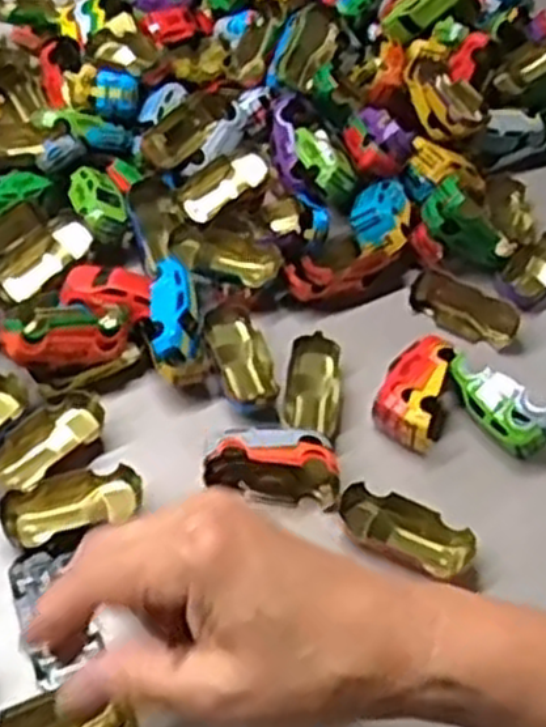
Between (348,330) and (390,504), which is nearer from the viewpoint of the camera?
(390,504)

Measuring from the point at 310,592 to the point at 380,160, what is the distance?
1.090ft

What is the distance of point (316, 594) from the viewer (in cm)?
32.4

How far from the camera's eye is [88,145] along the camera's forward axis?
1.976ft

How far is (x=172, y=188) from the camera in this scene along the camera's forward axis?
600mm

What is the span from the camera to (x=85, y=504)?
455 mm

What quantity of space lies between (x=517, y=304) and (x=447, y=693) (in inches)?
12.23

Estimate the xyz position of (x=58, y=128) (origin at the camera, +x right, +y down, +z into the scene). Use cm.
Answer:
(-13.4, -14.7, 58.2)

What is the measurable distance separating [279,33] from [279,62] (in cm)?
3.2

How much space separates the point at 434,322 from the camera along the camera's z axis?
57.1 centimetres

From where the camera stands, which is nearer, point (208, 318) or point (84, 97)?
point (208, 318)

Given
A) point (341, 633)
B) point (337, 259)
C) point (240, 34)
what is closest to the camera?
point (341, 633)

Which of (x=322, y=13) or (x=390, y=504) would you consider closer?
(x=390, y=504)

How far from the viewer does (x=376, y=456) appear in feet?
1.63

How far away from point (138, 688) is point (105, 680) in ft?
0.04

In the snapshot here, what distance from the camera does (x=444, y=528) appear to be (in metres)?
0.46

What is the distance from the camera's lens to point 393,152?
586 millimetres

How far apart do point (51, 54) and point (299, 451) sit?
1.156ft

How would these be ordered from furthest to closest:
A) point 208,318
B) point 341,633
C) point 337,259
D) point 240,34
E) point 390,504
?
point 240,34 > point 337,259 > point 208,318 > point 390,504 > point 341,633

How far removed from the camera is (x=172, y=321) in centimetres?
50.6

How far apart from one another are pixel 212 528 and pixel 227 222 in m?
0.30

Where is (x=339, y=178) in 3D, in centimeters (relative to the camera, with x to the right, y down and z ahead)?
(4.1, -11.4, 58.2)

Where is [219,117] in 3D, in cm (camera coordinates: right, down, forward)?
(-3.6, -16.4, 62.1)
